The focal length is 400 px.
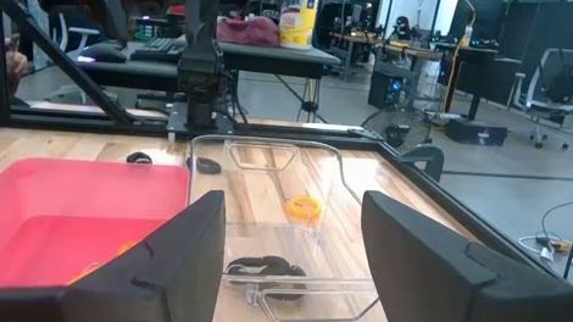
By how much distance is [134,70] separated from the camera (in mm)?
1017

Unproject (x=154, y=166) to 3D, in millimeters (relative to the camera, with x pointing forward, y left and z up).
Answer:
(436, 150, -6)

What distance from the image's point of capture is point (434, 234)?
80 mm

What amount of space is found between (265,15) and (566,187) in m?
3.267

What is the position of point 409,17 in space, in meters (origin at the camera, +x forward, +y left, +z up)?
(5.158, -1.591, 1.876)

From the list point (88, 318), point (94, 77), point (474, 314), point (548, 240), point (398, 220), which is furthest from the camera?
point (548, 240)

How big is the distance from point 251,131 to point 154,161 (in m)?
0.236

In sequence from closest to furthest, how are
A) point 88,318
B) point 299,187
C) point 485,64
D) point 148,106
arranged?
point 88,318 < point 299,187 < point 148,106 < point 485,64

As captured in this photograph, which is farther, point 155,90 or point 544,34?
point 544,34

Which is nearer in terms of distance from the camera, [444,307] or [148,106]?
[444,307]

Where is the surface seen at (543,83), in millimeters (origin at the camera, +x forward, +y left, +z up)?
(4105, -2590, 790)

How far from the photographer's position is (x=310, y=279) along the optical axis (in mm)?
384

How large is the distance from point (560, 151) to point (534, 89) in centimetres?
78.6

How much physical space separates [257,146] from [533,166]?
3.842m

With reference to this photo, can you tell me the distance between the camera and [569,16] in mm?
4003

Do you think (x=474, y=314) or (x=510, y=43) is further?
(x=510, y=43)

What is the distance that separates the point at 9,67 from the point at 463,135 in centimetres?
409.6

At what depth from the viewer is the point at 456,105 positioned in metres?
4.485

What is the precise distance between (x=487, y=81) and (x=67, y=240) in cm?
440.3

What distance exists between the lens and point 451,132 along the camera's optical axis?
4.118 m

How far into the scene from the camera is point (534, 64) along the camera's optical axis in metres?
4.194

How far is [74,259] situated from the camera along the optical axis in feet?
1.234

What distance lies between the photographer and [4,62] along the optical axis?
632 mm
